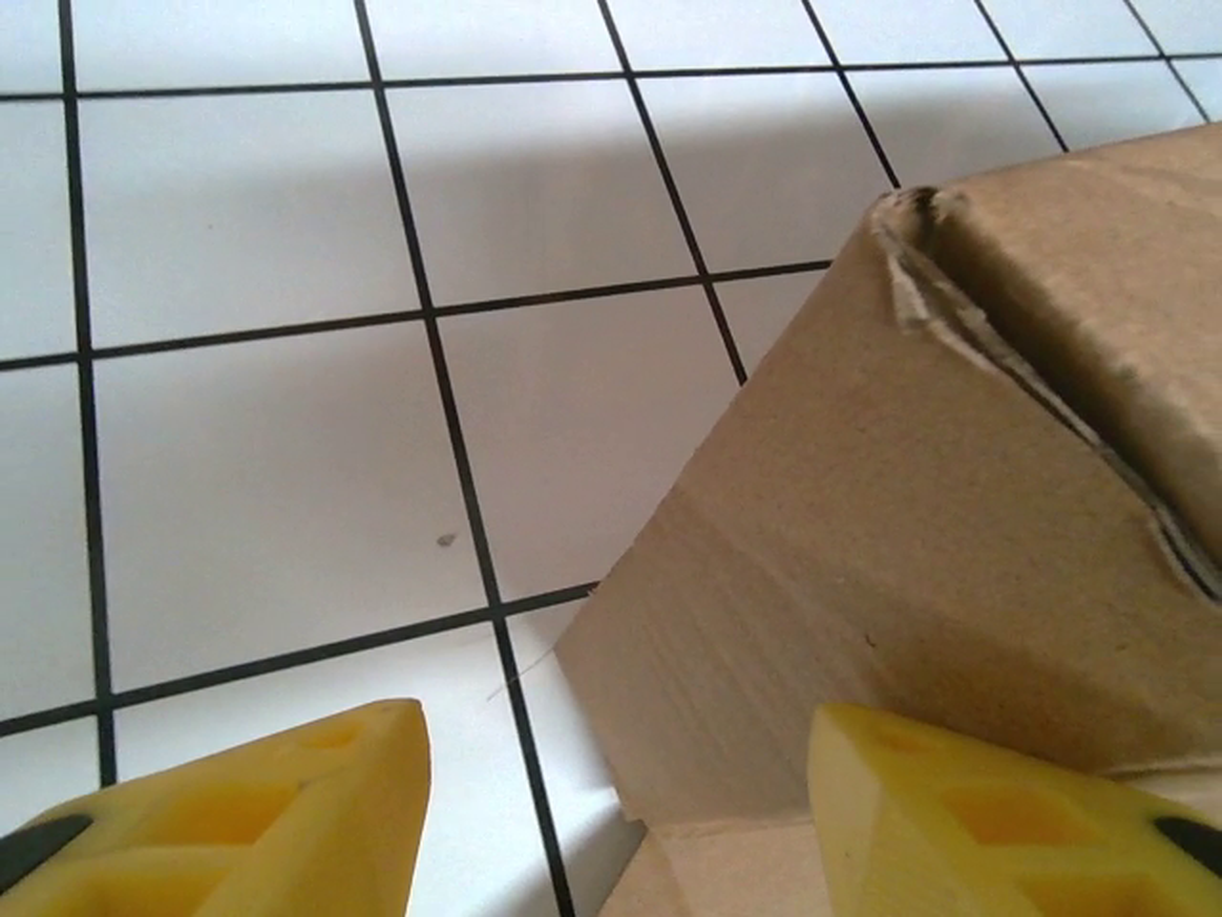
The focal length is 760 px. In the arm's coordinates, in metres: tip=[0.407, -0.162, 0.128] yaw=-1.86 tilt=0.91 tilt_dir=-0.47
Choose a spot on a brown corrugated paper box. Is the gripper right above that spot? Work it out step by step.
Brown corrugated paper box: at (990, 457)
Where the gripper would land: (513, 775)
Error right in the image ≈ 0.025 m
Error up in the image ≈ 0.022 m
Image right, in the arm's axes = (cos(yaw), sin(yaw)) = (cos(-1.86), sin(-1.86)) = (-0.285, -0.958)
Image up, in the arm's axes = (-sin(yaw), cos(yaw)) = (0.958, -0.285)
Move = error right × image right + error up × image up = 0.025 × (-0.285, -0.958) + 0.022 × (0.958, -0.285) = (0.014, -0.030) m
Goal = tip + move = (0.407, -0.162) + (0.014, -0.030) = (0.421, -0.192) m
Length of the move = √(0.014² + (-0.030)²) = 0.033 m
Lined up (within 0.02 m)? 0.033 ≥ 0.02, so no
